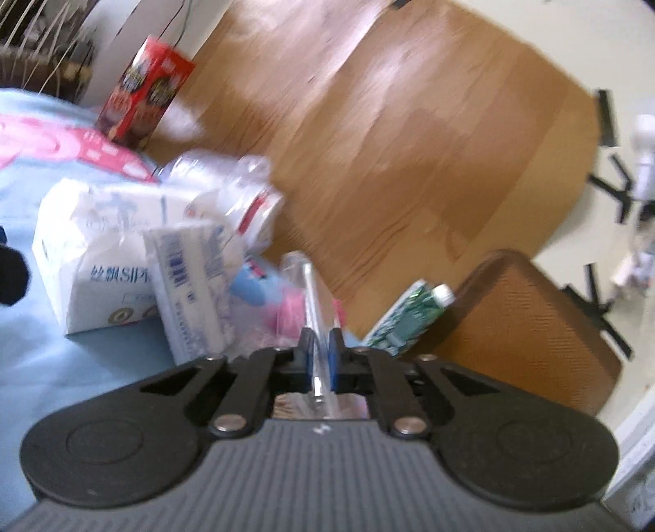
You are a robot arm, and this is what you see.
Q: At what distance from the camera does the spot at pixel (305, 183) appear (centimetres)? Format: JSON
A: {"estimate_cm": 47.0}
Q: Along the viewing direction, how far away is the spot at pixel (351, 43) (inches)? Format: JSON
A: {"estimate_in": 16.5}
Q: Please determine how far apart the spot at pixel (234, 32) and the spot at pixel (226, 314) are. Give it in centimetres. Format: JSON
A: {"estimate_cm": 61.5}
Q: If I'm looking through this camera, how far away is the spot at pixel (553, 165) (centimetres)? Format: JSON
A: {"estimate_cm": 31.8}
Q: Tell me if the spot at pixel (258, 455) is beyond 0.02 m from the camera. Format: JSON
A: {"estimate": true}
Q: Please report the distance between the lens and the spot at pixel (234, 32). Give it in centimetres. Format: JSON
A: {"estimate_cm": 49.4}
